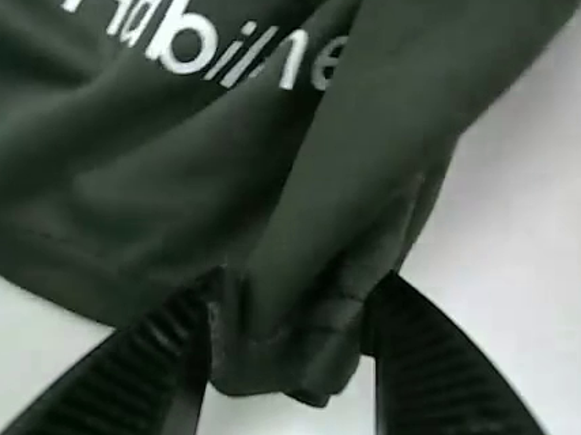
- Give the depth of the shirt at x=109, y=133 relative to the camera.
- 14.5 cm.
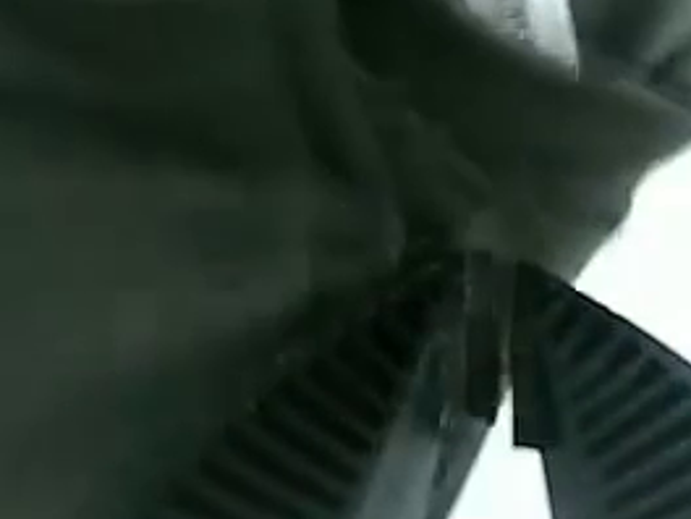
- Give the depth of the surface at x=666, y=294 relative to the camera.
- 14.0 cm.
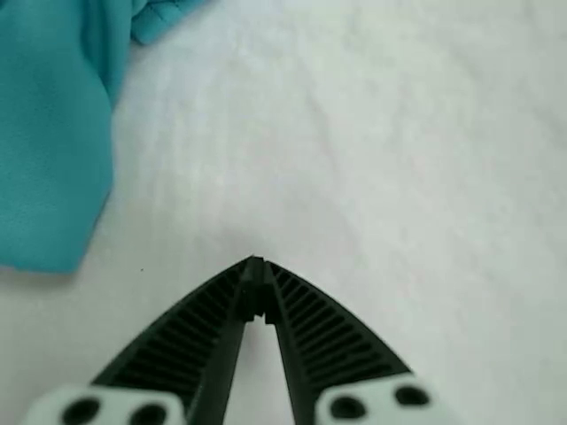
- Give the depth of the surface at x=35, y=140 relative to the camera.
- 12.4 cm.
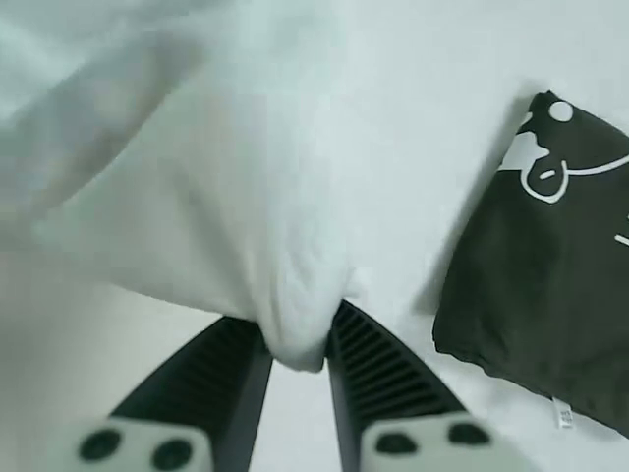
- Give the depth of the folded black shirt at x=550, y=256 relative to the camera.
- 22.8 cm.
